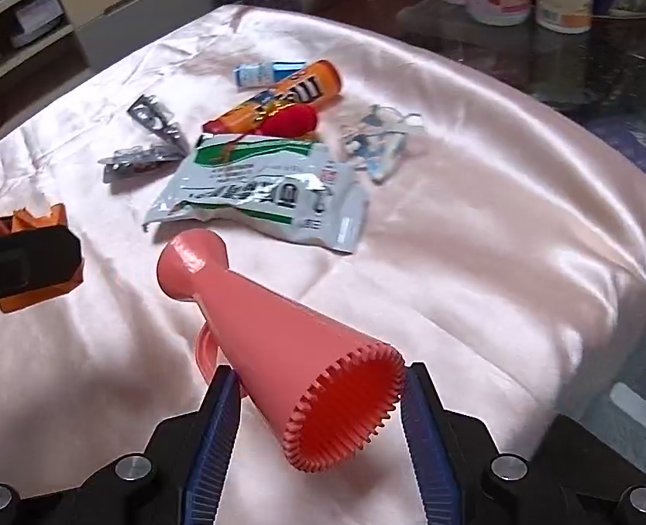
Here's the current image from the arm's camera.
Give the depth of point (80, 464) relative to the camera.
The depth is 18.2 centimetres.
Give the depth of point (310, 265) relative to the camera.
The depth is 22.8 centimetres.
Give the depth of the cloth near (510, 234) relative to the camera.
The depth is 21.5 centimetres.
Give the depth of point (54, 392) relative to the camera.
The depth is 21.0 centimetres.
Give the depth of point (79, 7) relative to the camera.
The depth is 116.4 centimetres.
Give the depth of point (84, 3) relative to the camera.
The depth is 116.8 centimetres.
